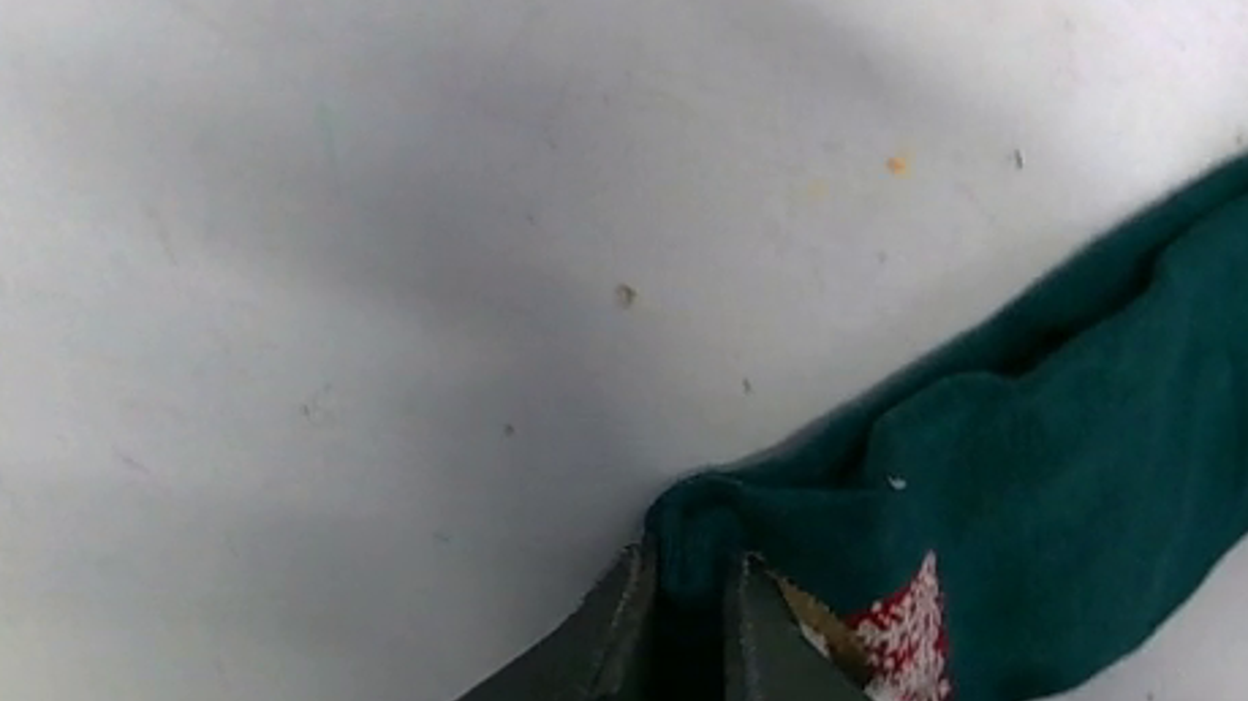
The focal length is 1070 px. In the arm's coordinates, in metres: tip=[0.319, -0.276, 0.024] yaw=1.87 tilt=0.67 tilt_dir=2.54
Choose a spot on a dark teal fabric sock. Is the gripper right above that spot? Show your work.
Dark teal fabric sock: pixel (1018, 506)
Going straight down, the gripper lands at: (690, 567)
Gap right in the image: about 0.062 m
Gap up in the image: about -0.007 m (measured parallel to the ground, though from here the point appears above the landing spot)
Image right, in the arm's axes = (cos(yaw), sin(yaw)) = (cos(1.87), sin(1.87)) = (-0.295, 0.956)
Image up, in the arm's axes = (-sin(yaw), cos(yaw)) = (-0.956, -0.295)
Move = gap right * image right + gap up * image up = 0.062 * (-0.295, 0.956) + (-0.007) * (-0.956, -0.295) = (-0.012, 0.061) m
Target = tip + move = (0.319, -0.276) + (-0.012, 0.061) = (0.307, -0.215) m
Distance to move = sqrt((-0.012)^2 + 0.061^2) = 0.062 m
Lined up (within 0.02 m)? 0.062 >= 0.02, so no
